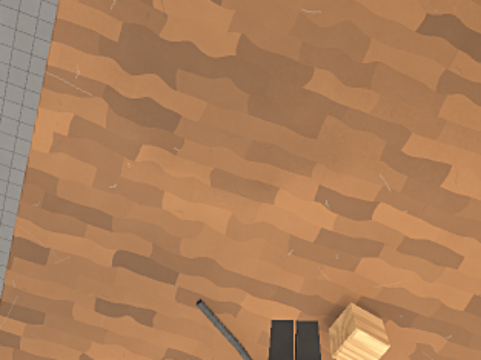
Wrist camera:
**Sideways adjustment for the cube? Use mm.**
41mm right

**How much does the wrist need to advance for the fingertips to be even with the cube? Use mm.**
Approximately 71mm

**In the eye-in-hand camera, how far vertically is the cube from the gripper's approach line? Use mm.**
64mm down

